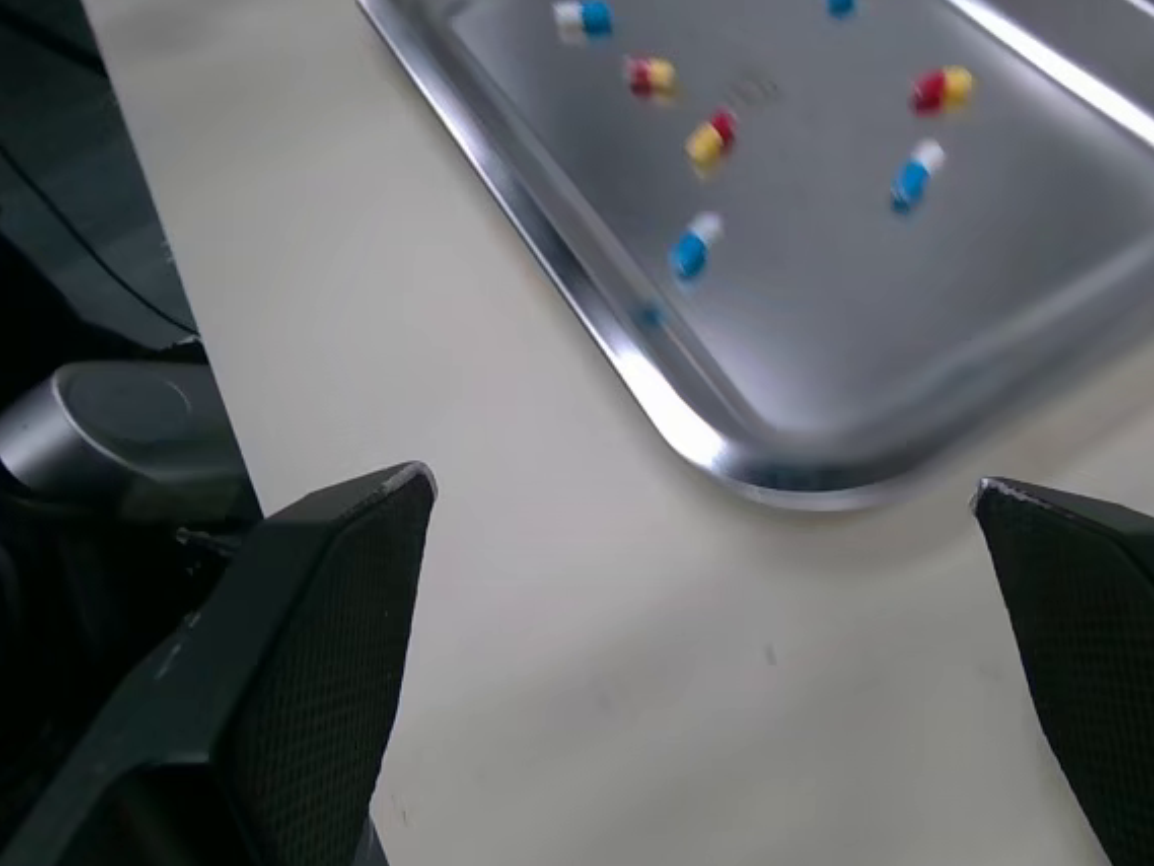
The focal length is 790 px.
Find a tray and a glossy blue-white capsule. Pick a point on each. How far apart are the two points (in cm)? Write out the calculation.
Tray: at (852, 335), depth ≈ 22.5 cm
Glossy blue-white capsule: at (927, 155), depth ≈ 24.2 cm
Gap across the image ≈ 6.5 cm
Depth gap = 24.2 - 22.5 = 1.7 cm
Total distance = sqrt(gap across the image^2 + depth gap^2) = sqrt(6.5^2 + 1.7^2) = 6.7 cm
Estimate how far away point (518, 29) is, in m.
0.31
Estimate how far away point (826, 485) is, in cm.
18.2
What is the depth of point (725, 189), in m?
0.26
